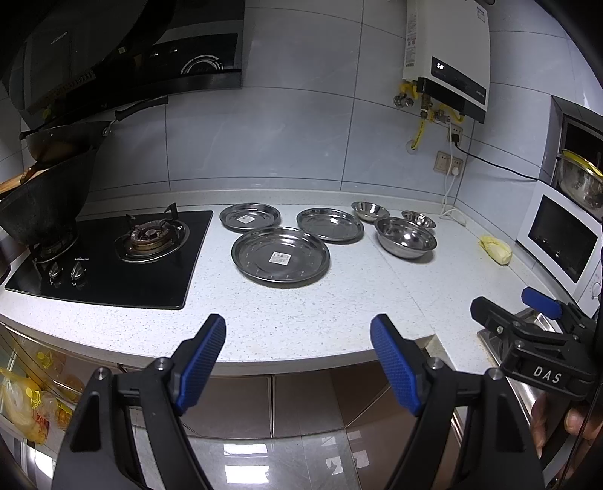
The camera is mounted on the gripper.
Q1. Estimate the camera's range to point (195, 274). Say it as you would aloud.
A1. four hundred thirty-eight millimetres

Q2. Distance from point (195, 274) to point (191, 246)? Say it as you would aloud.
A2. one hundred two millimetres

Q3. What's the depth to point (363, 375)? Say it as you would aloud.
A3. four hundred thirteen millimetres

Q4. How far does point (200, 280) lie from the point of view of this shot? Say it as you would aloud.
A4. four hundred twenty-one millimetres

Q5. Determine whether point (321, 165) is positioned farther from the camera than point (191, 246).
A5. yes

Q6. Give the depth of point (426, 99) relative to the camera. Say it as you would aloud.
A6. five hundred sixty-nine millimetres

